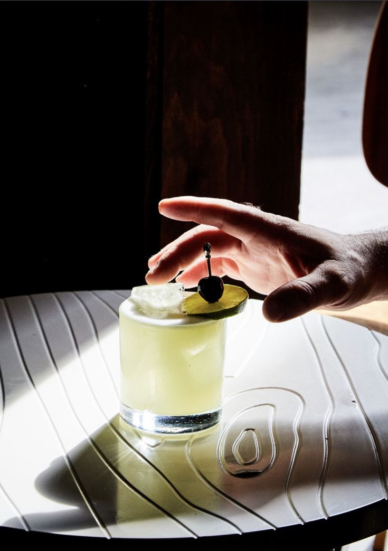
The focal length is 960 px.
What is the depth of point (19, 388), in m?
0.809
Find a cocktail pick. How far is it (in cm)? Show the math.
Location: (210, 282)
Edges: (207, 243), (212, 302)
Apparent span = √((212 - 207)² + (302 - 243)²) = 59 px
Real span ≈ 4.7 cm
Depth = focal length × real span / apparent span = 960 × 4.7 / 59 = 76.5 cm
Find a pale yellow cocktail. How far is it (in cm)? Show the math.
Location: (170, 370)
Edges: (129, 298), (183, 430)
Apparent span = √((183 - 129)² + (430 - 298)²) = 143 px
Real span ≈ 11.1 cm
Depth = focal length × real span / apparent span = 960 × 11.1 / 143 = 74.5 cm
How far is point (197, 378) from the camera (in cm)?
74.6
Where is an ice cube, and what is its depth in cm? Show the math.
Location: (158, 299)
Edges: (131, 299), (182, 298)
Apparent span = √((182 - 131)² + (299 - 298)²) = 51 px
Real span ≈ 4.2 cm
Depth = focal length × real span / apparent span = 960 × 4.2 / 51 = 79.1 cm
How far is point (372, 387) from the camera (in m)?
0.818
